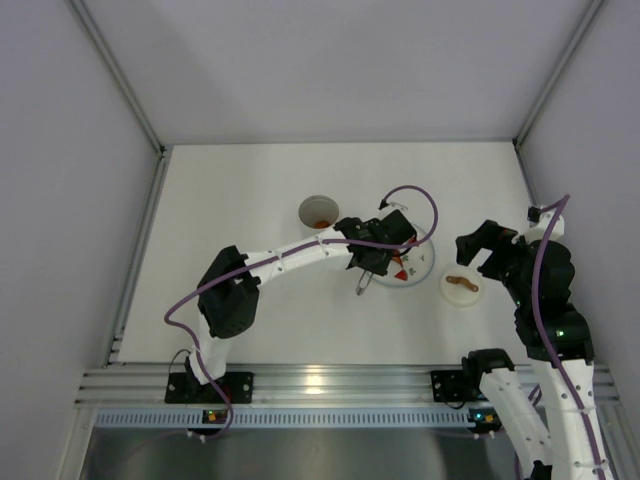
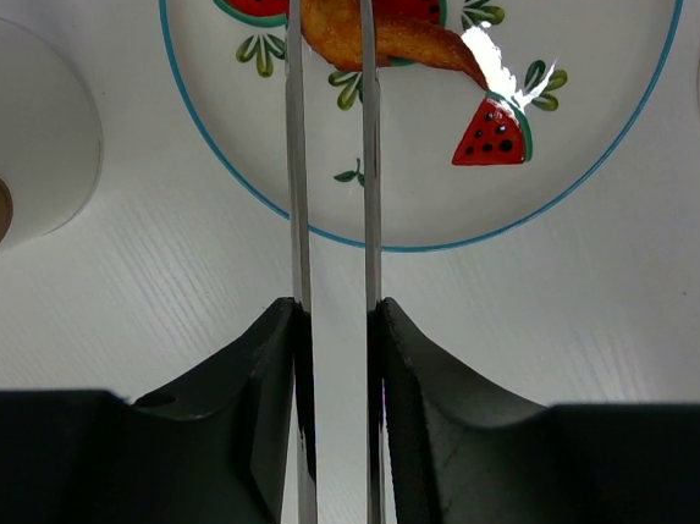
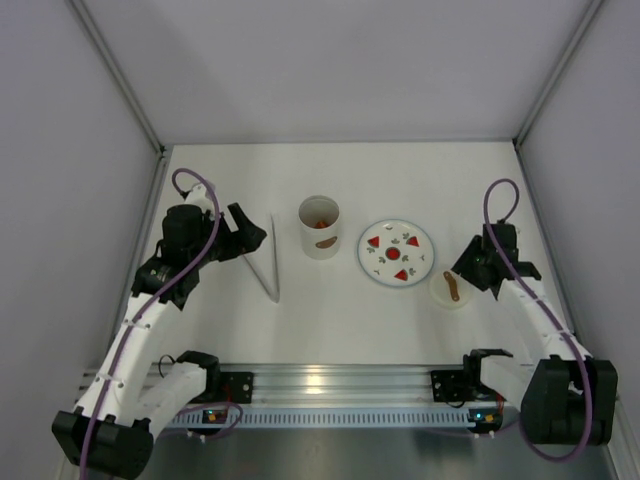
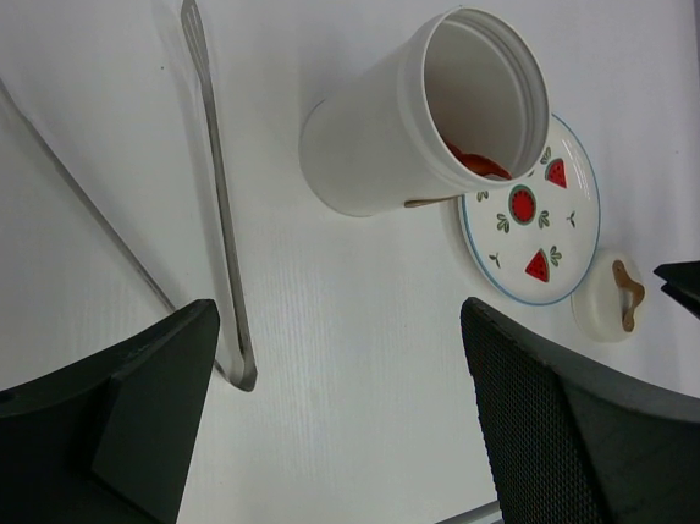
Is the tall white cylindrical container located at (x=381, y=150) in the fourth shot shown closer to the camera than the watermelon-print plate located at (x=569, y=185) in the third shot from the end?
nope
